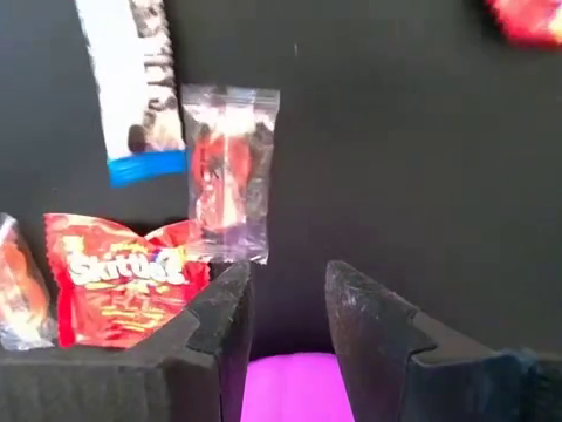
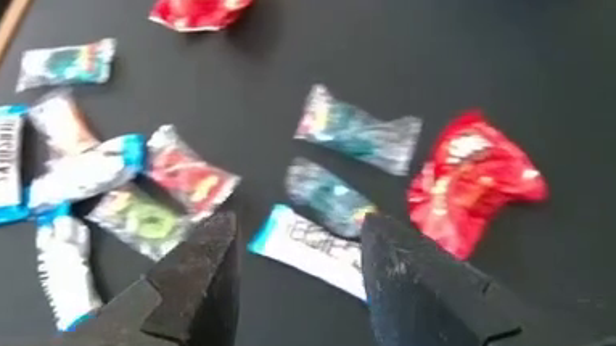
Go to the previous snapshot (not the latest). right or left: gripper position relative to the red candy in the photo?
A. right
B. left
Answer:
A.
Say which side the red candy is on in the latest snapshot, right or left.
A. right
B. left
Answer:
A.
